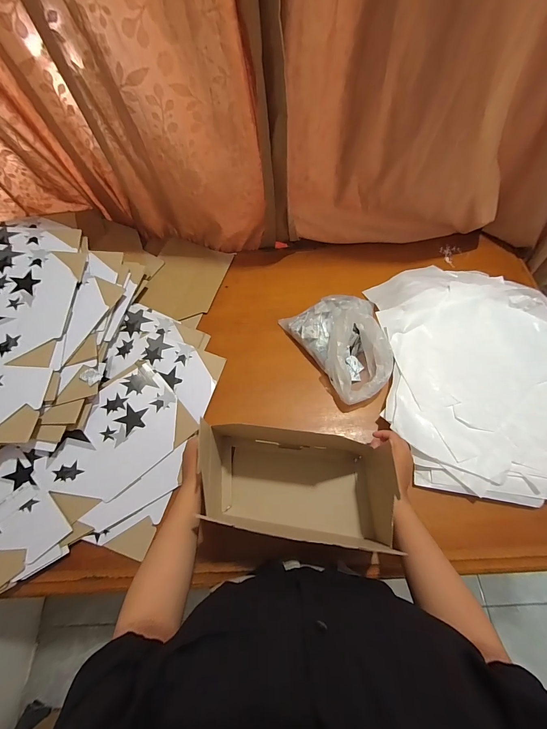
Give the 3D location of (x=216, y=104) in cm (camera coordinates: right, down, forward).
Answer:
(-9.9, -45.2, 53.8)

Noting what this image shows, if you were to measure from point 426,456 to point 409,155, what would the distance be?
1.917ft

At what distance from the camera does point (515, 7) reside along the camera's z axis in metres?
0.404

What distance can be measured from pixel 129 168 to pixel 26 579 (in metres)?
0.823

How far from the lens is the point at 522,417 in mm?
588

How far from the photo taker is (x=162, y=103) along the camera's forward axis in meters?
0.520

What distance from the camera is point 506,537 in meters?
0.533

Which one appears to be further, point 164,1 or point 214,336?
point 214,336

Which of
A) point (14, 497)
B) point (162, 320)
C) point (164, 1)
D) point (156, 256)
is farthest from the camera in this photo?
point (156, 256)

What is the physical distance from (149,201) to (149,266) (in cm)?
15.6

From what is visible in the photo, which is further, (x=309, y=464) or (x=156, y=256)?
(x=156, y=256)

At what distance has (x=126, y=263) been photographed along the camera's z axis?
756 millimetres

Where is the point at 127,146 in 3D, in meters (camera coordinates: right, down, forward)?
(-0.288, -0.430, 0.608)

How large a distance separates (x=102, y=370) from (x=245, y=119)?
0.559 metres

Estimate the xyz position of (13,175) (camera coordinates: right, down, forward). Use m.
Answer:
(-0.613, -0.447, 0.730)

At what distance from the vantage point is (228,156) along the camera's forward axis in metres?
0.617

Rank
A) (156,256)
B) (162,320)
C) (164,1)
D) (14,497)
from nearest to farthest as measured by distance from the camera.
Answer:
(164,1)
(14,497)
(162,320)
(156,256)

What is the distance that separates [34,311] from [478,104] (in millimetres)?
878

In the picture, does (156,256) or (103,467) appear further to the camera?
(156,256)

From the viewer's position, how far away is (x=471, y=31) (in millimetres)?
428

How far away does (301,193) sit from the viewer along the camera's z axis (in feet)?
2.389

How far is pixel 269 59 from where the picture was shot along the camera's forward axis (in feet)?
1.523

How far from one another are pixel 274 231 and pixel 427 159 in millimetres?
364
